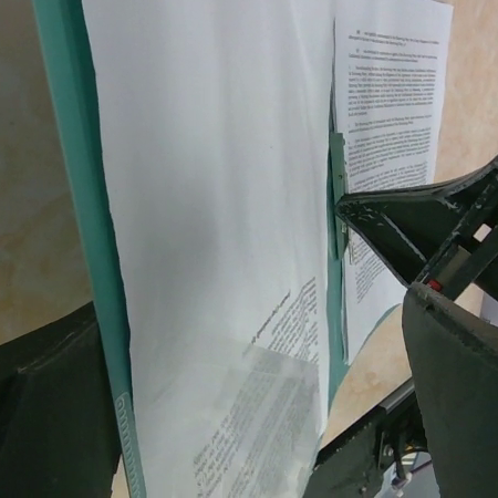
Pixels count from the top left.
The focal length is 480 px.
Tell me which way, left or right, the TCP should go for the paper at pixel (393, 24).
right
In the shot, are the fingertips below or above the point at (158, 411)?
above
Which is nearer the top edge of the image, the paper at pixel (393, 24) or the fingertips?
the paper at pixel (393, 24)
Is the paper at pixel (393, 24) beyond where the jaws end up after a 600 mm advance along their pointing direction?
no
